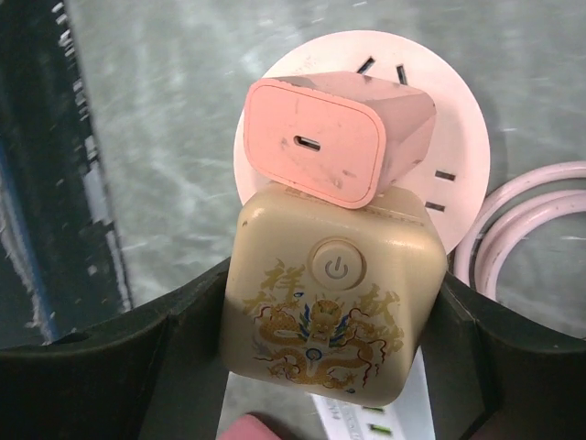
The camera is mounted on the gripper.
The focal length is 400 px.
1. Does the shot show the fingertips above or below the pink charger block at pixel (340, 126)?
below
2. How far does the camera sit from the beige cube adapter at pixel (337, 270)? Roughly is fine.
around 10cm
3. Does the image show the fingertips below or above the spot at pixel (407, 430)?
above
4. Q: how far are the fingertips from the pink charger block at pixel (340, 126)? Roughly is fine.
around 7cm
